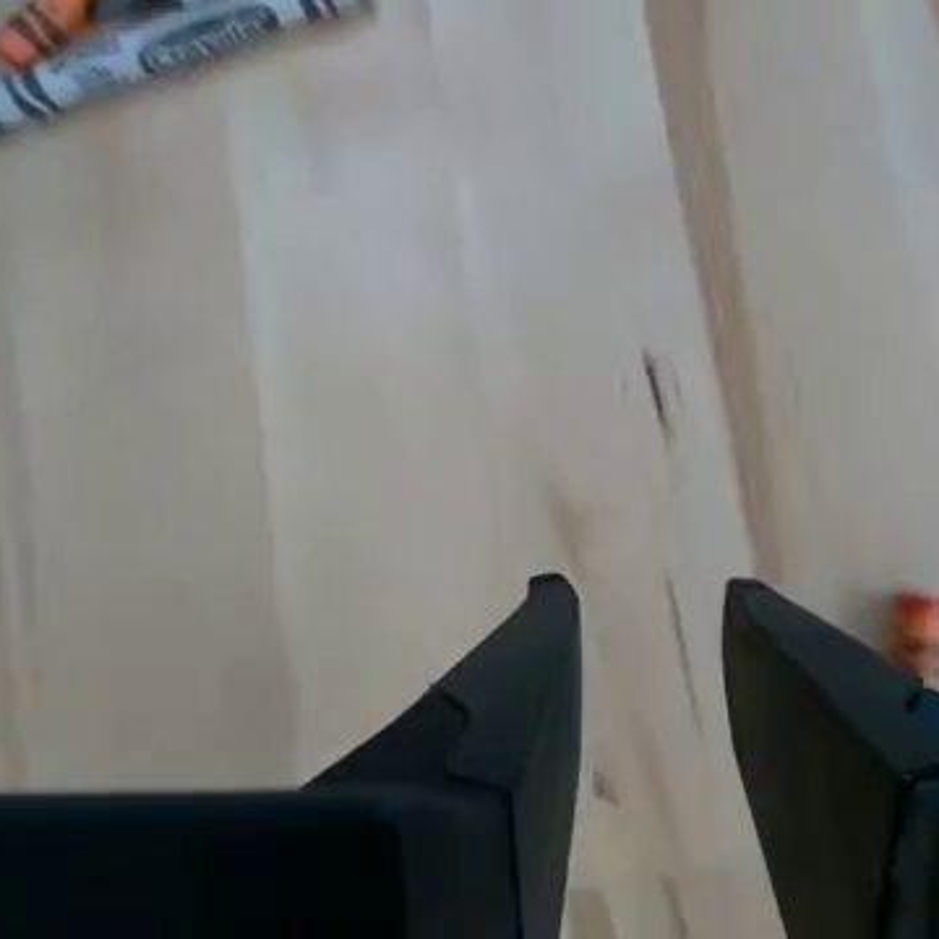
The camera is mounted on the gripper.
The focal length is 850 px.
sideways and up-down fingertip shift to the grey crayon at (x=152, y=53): 10cm left, 7cm up
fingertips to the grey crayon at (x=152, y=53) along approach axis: 9cm
